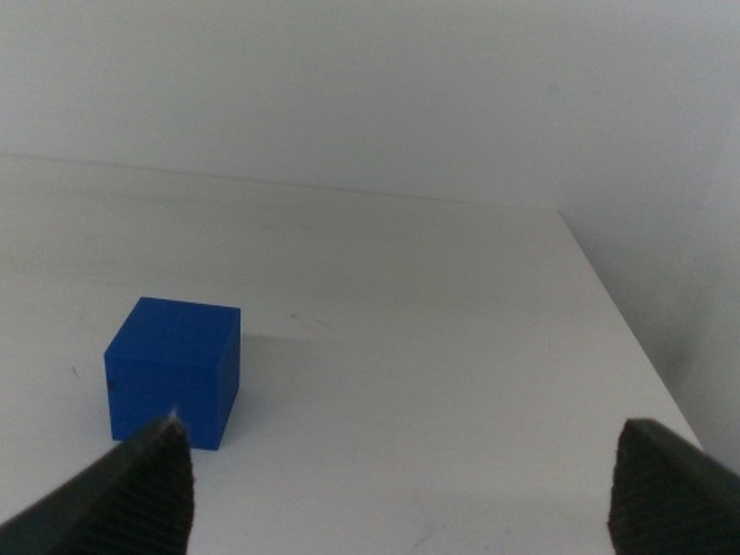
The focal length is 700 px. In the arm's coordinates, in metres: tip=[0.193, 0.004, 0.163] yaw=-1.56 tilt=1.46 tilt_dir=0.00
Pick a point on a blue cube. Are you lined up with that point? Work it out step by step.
Blue cube: pixel (173, 372)
Going straight down, the gripper lands: below the picture
Offset right in the picture: about -0.084 m
Offset up in the picture: about 0.170 m
Picture right, in the arm's axes = (cos(yaw), sin(yaw)) = (cos(-1.56), sin(-1.56)) = (0.011, -1.000)
Picture up, in the arm's axes = (-sin(yaw), cos(yaw)) = (1.000, 0.011)
Move = offset right * picture right + offset up * picture up = -0.084 * (0.011, -1.000) + 0.170 * (1.000, 0.011) = (0.169, 0.086) m
New position = tip + move = (0.193, 0.004) + (0.169, 0.086) = (0.362, 0.090) m
Length of the move = sqrt(0.169^2 + 0.086^2) = 0.190 m
Lined up (within 0.02 m)? 0.190 >= 0.02, so no
